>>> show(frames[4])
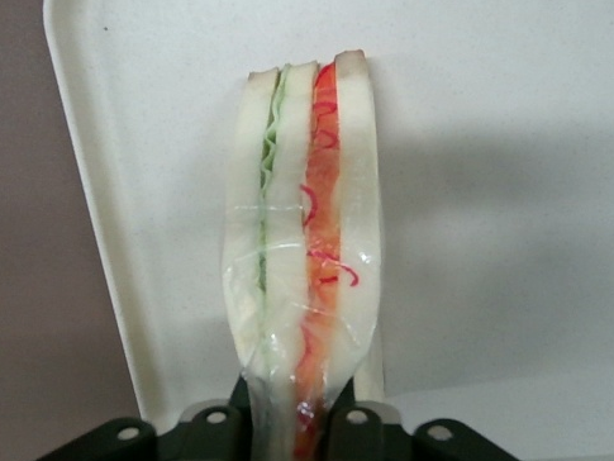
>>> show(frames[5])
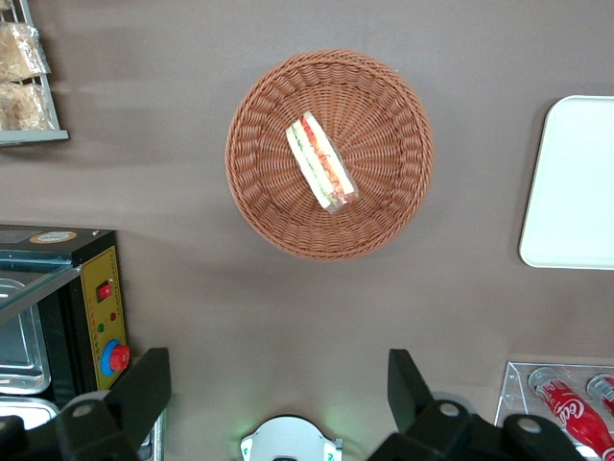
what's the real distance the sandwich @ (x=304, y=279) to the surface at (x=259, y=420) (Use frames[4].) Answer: 0.039 m
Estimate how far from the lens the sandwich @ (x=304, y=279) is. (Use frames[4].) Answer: 0.138 m
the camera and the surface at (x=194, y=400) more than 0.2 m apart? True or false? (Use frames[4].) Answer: true
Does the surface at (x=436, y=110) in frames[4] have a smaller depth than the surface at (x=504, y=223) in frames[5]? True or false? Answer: true
